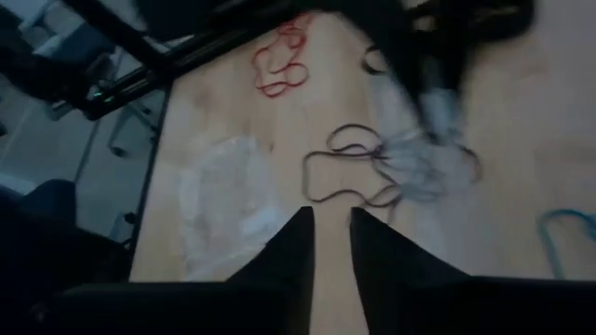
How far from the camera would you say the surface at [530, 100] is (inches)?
10.8
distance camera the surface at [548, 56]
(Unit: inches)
11.1
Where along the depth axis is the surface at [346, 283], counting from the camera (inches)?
11.1
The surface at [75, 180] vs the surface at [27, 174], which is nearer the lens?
surface at [75, 180]
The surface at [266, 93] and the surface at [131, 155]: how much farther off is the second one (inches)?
55.8
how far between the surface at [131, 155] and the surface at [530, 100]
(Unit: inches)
80.1
